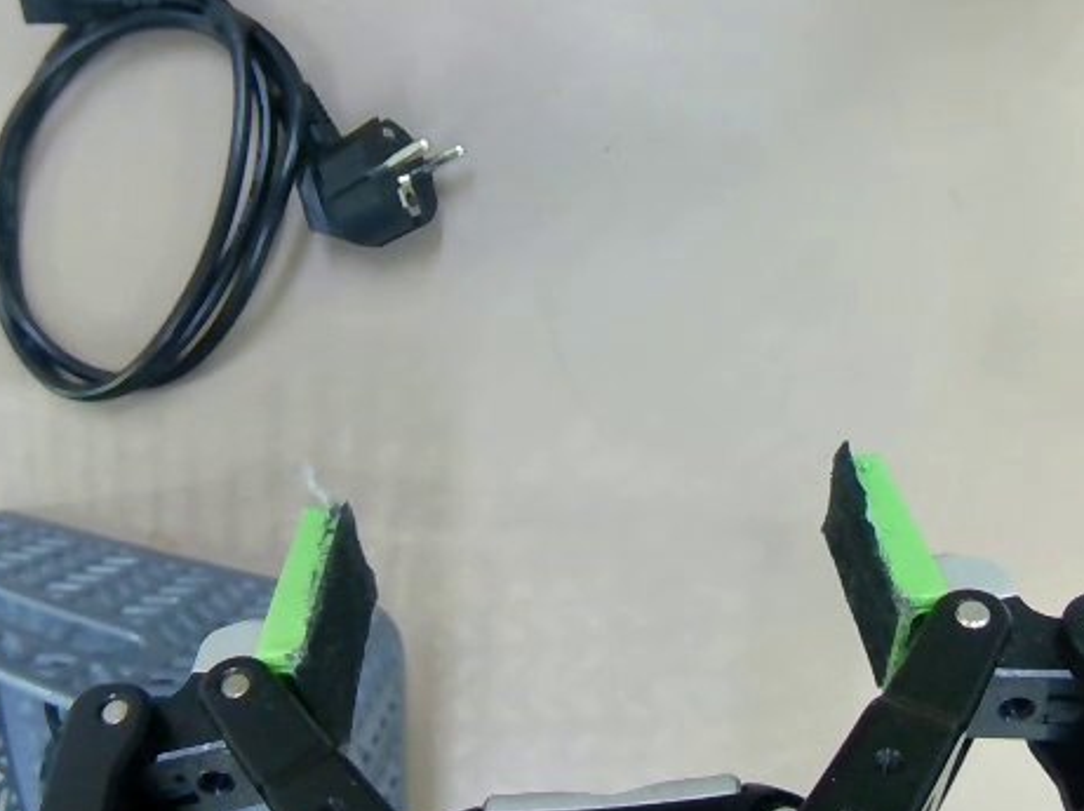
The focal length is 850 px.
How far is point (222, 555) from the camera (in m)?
0.288
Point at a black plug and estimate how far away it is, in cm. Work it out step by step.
Position in the image: (365, 184)
Opposite edges: (354, 240), (397, 125)
Apparent span = sqrt((397 - 354)**2 + (240 - 125)**2) = 123 px
True span ~ 3.9 cm
Distance = focal length * true span / apparent span = 850 * 3.9 / 123 = 27.0 cm
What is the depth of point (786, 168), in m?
0.276
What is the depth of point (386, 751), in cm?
26.0
